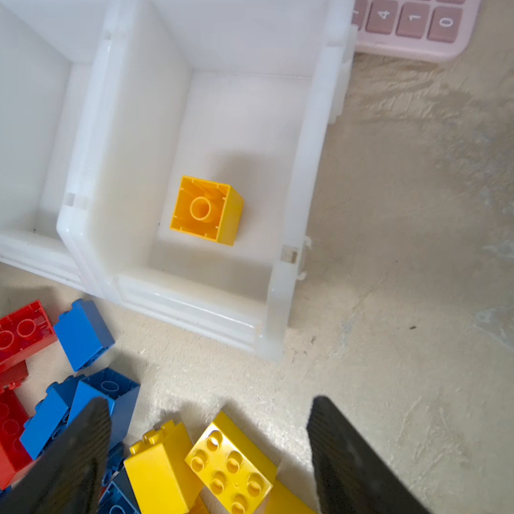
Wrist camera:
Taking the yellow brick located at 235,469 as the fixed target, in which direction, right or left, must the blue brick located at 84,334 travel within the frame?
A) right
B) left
A
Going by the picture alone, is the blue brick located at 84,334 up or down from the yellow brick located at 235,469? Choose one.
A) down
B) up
B
